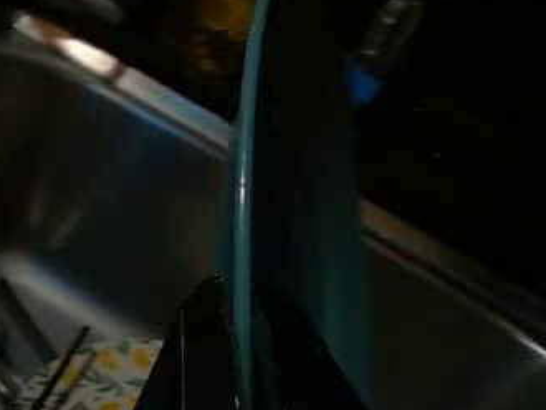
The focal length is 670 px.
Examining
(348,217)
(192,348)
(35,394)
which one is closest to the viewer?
(192,348)

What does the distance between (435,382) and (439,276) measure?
0.075m

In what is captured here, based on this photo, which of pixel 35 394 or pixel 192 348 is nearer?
pixel 192 348

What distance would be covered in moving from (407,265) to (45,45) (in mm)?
302

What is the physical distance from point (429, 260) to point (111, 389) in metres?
0.230

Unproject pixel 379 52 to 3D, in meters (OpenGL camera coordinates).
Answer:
(0.069, 0.102, -0.461)

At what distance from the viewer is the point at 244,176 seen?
104 millimetres

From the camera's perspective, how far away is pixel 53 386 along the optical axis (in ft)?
1.341

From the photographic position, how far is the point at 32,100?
1.541 ft

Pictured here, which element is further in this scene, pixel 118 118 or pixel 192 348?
pixel 118 118

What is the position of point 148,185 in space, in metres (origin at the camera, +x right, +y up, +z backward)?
(-0.093, 0.014, -0.492)

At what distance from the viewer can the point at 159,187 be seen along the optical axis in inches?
19.33

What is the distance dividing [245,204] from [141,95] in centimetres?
39.8

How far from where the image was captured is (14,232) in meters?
0.511

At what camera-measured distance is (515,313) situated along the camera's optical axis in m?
0.473

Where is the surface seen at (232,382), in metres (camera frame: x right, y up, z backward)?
(-0.005, -0.021, -0.079)

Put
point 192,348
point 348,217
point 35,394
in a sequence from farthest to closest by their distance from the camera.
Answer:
point 35,394
point 348,217
point 192,348

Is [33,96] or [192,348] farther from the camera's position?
[33,96]

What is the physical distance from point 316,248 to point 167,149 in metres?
0.285

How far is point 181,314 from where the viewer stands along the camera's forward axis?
9.0 centimetres

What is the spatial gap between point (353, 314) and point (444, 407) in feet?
0.930

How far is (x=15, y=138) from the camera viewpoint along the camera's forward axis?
0.475 metres

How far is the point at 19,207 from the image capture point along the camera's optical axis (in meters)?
0.502
